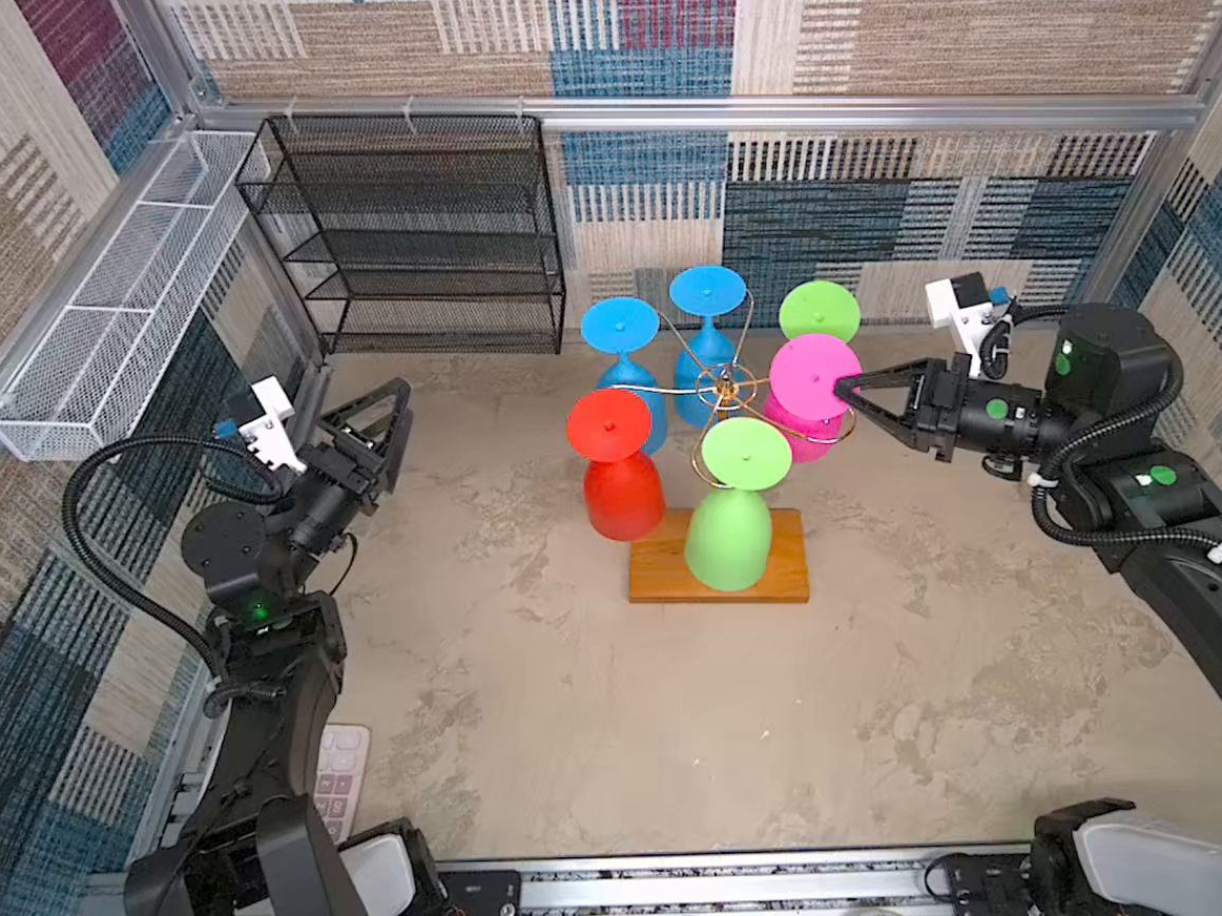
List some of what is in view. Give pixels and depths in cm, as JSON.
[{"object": "red wine glass", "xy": [611, 429], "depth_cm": 70.2}, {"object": "gold wire glass rack", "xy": [728, 384], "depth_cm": 73.5}, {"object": "wooden rack base", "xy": [655, 561], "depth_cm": 96.9}]
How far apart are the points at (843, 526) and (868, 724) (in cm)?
24.5
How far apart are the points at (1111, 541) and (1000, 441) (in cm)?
10.3
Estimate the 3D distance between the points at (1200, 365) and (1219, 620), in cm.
64.9
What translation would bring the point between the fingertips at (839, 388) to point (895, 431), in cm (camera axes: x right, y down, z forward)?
3.8, 3.5, -3.4
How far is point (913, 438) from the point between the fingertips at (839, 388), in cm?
7.9
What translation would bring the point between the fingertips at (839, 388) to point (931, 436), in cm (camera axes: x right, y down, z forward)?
5.5, 3.8, -6.8
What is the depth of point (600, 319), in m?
0.772
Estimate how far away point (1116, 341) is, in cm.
52.7
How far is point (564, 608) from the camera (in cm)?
95.1
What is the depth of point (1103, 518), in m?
0.524
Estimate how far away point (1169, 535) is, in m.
0.499
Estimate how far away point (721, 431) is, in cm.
67.7
